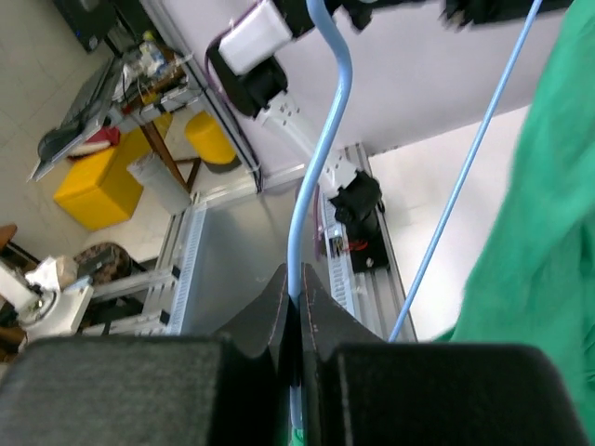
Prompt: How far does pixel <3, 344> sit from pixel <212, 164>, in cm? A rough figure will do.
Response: Roughly 188 centimeters.

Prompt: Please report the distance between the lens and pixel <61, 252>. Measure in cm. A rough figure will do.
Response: Roughly 248 centimeters.

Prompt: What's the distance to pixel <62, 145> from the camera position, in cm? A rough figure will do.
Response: Roughly 66 centimeters.

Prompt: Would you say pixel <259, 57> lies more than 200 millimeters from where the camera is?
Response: Yes.

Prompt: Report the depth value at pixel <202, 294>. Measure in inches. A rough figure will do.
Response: Roughly 32 inches.

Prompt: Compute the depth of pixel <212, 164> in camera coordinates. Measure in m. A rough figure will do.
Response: Roughly 2.58 meters.

